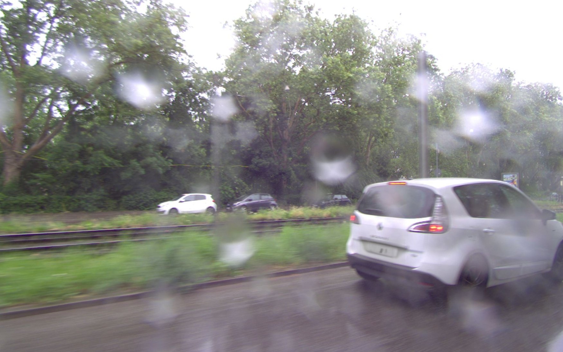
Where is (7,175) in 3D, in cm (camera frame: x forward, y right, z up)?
(2033, -1781, 2)

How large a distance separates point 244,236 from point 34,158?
2393cm

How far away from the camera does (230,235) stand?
6241mm

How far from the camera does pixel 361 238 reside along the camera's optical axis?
13.6 feet

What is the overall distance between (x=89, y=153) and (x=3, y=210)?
14.2 metres

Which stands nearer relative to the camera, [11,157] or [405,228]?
[405,228]

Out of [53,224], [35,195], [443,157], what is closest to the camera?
[53,224]

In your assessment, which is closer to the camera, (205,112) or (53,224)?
(53,224)

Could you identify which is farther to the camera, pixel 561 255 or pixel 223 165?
pixel 223 165

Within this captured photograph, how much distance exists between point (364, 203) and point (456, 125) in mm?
52683

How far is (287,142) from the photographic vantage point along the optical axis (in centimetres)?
3200

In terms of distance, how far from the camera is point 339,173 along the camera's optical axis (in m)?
36.0

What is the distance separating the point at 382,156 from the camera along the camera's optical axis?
42.4 m

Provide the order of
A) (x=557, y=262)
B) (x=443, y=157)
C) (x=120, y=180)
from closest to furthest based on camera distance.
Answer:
(x=557, y=262) < (x=120, y=180) < (x=443, y=157)

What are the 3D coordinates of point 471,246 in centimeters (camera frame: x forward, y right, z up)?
(389, 232, -83)

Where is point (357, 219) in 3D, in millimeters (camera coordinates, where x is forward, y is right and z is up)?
(4268, 1013, -560)

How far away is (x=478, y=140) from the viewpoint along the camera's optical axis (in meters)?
61.5

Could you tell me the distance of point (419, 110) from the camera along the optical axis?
31.4 feet

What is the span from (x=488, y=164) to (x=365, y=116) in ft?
154

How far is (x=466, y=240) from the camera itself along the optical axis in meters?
3.82

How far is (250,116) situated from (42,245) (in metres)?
23.5

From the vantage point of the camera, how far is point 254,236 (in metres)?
6.43

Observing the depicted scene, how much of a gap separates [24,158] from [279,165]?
1918 cm
